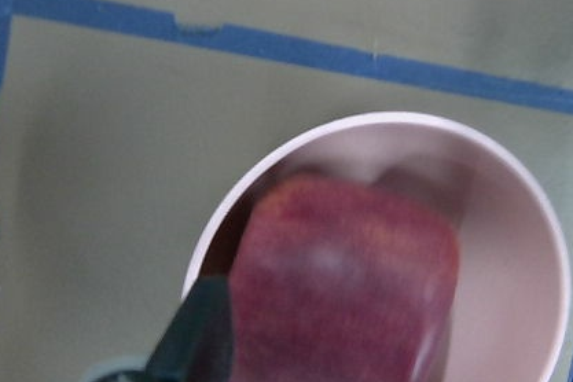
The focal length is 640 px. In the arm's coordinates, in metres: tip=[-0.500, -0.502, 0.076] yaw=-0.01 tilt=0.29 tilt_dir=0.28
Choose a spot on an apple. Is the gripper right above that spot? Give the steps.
Apple: pixel (344, 274)
Going straight down, the gripper lands at: (383, 256)
Error right in the image ≈ -0.012 m
Error up in the image ≈ -0.004 m
Image right, in the arm's axes = (cos(yaw), sin(yaw)) = (cos(-0.01), sin(-0.01)) = (1.000, -0.010)
Image up, in the arm's axes = (-sin(yaw), cos(yaw)) = (0.010, 1.000)
Move = error right · image right + error up · image up = -0.012 · (1.000, -0.010) + (-0.004) · (0.010, 1.000) = (-0.012, -0.004) m
New position = tip + move = (-0.500, -0.502) + (-0.012, -0.004) = (-0.512, -0.506) m
Distance to move = √((-0.012)² + (-0.004)²) = 0.013 m
Lined up (within 0.02 m)? 0.013 < 0.02, so yes
